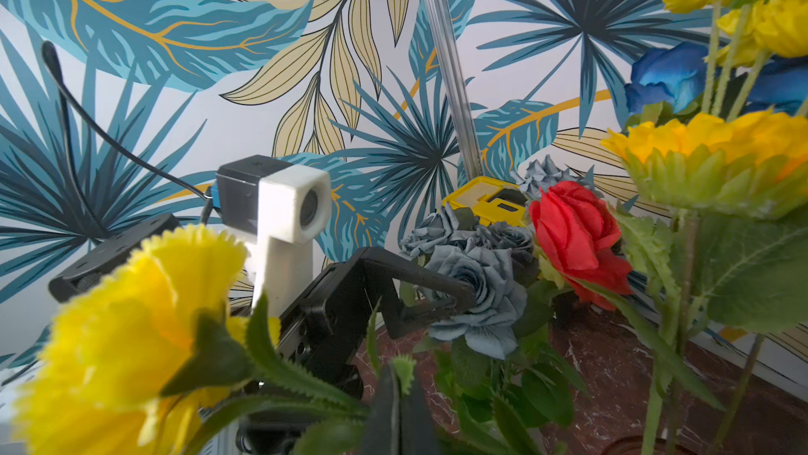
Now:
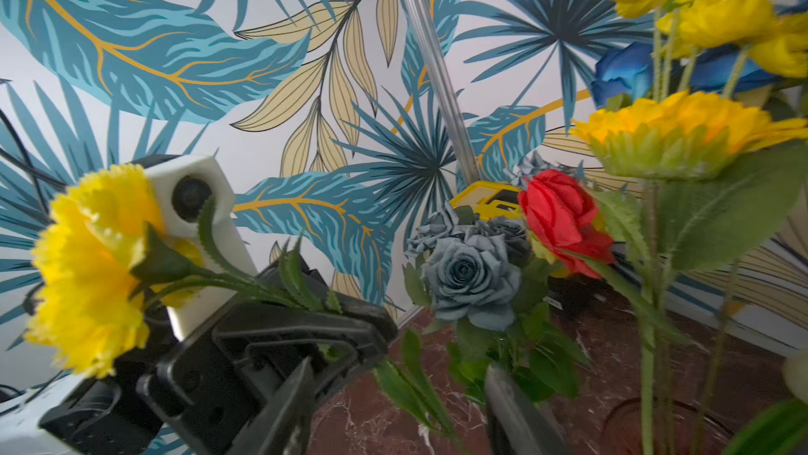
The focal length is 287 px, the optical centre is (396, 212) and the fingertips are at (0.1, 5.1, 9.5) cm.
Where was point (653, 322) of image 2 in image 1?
[674, 372]
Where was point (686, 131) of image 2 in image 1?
[758, 161]
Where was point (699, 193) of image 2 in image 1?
[752, 233]
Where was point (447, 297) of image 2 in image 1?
[443, 314]
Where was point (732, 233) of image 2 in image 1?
[794, 290]
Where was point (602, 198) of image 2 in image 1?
[628, 223]
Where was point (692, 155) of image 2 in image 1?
[760, 190]
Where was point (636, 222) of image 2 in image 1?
[664, 255]
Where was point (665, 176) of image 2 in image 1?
[719, 211]
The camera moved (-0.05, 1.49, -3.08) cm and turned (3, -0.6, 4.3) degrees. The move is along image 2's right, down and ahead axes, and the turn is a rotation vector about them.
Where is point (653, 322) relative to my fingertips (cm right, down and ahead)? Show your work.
Same point in image 1: (674, 372)
Lens distortion: small
Corrected for the turn = (674, 372) rotated by (-3, 0.6, -4.3) degrees = (701, 372)
Parallax in y = 372 - 322 = 50 px
Pixels from centre = 372 - 212 = 160 px
Depth = (focal length · move down - pixels from centre · move ahead) / parallax = (287 · 1.49 - 160 · (-3.08)) / 50 = (427.63 - (-492.8)) / 50 = 920.43 / 50 = 18.4 cm
Right of the camera ≈ 16.5 cm
Down from the camera ≈ 6.6 cm
Offset = (right, down, depth) - fingertips = (16.5, 6.6, 18.4) - (0.1, 5.1, 9.5) = (16.4, 1.5, 8.9) cm
Is that point where the fingertips would close? no
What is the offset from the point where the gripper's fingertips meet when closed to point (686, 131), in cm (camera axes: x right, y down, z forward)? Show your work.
Same point in image 1: (758, 161)
Lens distortion: small
Corrected for the turn = (758, 161) rotated by (-3, 0.6, -4.3) degrees = (758, 149)
Parallax in x = 758 - 686 = 72 px
Pixels from centre = 758 - 396 = 362 px
Depth = (focal length · move right - pixels from centre · move ahead) / parallax = (287 · (-0.05) - 362 · (-3.08)) / 72 = (-14.35 - (-1114.96)) / 72 = 1100.61 / 72 = 15.3 cm
Right of the camera ≈ 15.5 cm
Down from the camera ≈ -4.0 cm
Offset = (right, down, depth) - fingertips = (15.5, -4.0, 15.3) - (0.1, 5.1, 9.5) = (15.4, -9.1, 5.8) cm
Is that point where the fingertips would close? no
